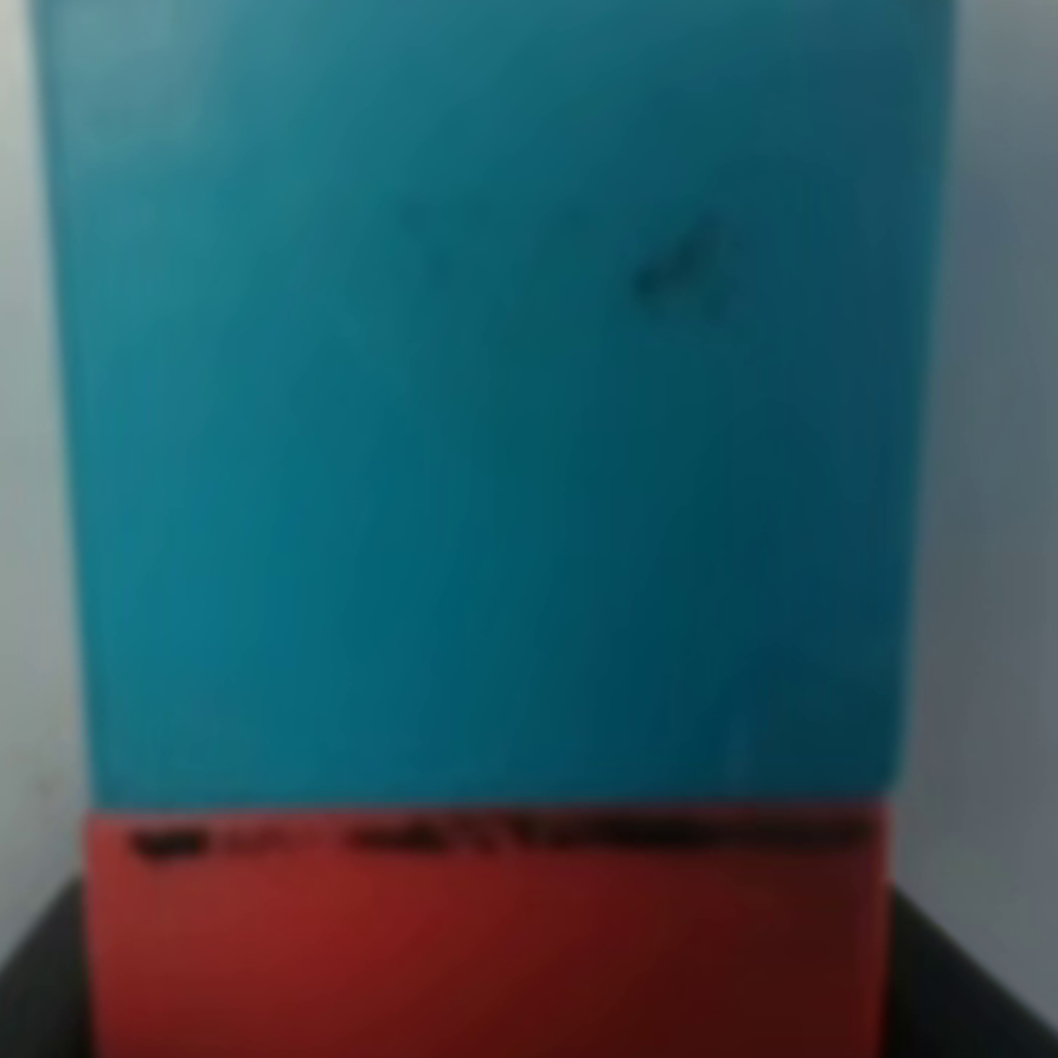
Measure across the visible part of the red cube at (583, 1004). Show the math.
True size ≈ 4.3 cm
Edges: (91, 1004), (882, 1004)
Size in the image = 882 − 91 = 791 px
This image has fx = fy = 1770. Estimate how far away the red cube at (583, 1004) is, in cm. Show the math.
Distance from the camera = focal length × true size ÷ size in the image = 1770 × 4.3 ÷ 791 = 9.6 cm
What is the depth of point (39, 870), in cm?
13.5
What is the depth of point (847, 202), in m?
0.09
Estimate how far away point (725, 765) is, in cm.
9.2
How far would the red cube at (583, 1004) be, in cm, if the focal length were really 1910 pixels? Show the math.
Distance from the camera = focal length × true size ÷ size in the image = 1910 × 4.3 ÷ 791 = 10.4 cm
